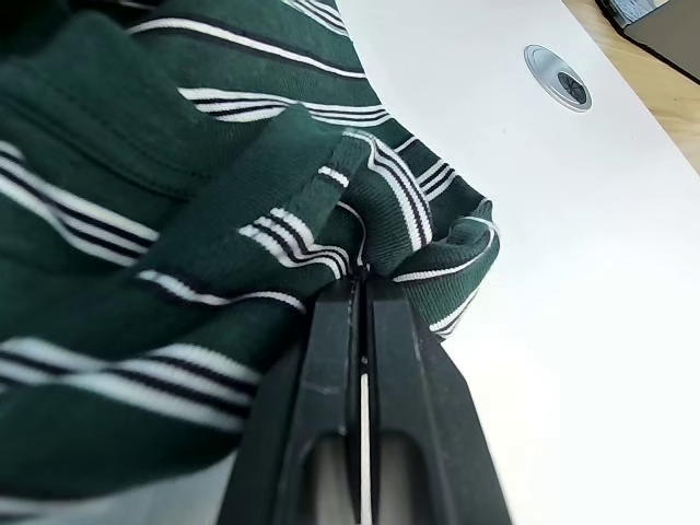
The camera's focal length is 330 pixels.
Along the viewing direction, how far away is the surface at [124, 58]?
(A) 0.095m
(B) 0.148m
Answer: A
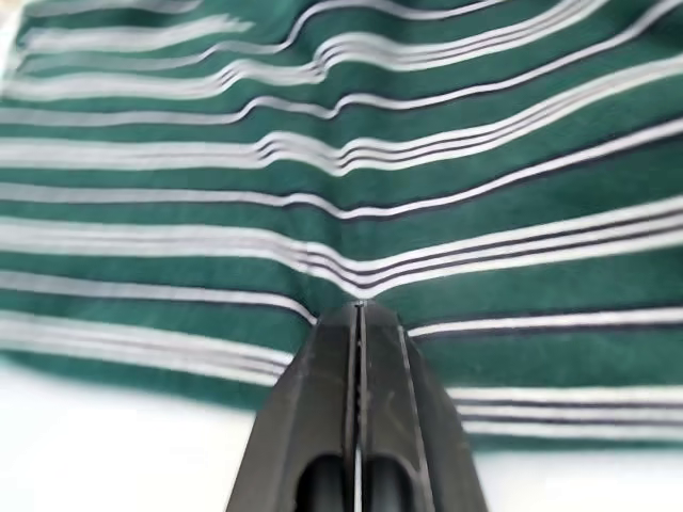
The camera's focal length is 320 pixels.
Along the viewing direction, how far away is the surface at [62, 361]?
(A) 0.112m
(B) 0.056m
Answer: A
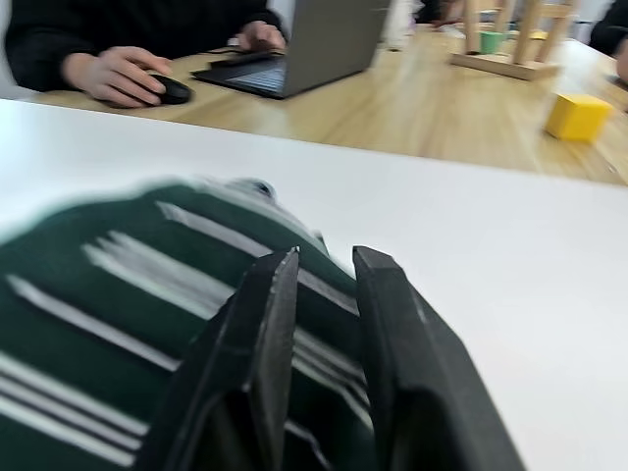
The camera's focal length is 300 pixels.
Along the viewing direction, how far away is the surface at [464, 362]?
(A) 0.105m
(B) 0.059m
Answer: B
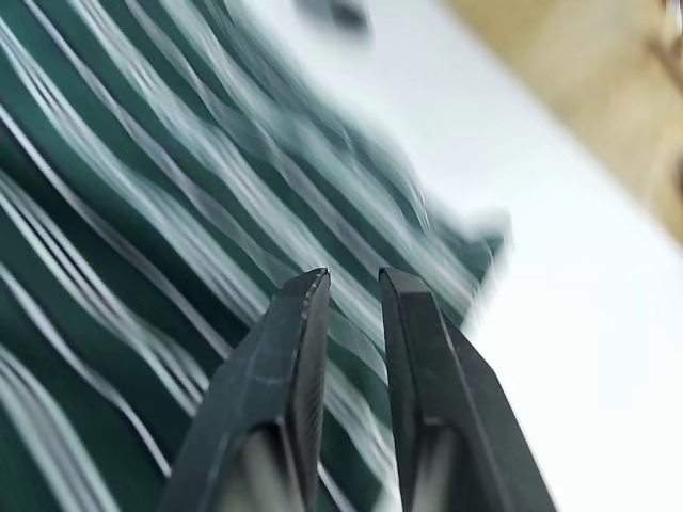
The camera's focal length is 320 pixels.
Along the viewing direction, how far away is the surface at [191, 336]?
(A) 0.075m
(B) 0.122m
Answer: B
